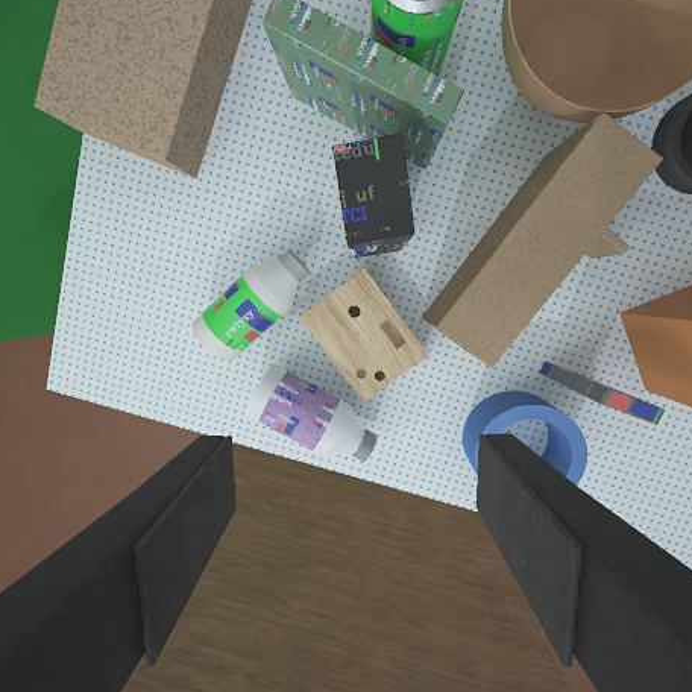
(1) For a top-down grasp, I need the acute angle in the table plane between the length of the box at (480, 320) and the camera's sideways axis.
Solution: about 54 deg
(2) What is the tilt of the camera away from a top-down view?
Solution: about 10 deg
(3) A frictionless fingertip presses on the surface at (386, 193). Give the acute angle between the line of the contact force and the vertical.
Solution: about 0 deg
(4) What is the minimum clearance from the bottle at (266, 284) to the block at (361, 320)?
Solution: about 12mm
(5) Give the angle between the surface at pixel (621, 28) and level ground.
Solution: about 45 deg
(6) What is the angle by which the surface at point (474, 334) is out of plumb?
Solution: about 90 deg
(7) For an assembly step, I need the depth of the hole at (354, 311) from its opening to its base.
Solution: about 21mm
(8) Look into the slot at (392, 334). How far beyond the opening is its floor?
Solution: about 6mm
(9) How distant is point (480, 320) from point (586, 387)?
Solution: about 107mm
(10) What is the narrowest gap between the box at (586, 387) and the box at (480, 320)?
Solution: about 73mm
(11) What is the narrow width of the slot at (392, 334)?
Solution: about 11mm
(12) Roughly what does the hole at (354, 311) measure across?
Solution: about 12mm
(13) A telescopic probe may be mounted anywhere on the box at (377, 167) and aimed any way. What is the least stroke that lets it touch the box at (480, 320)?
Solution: about 58mm
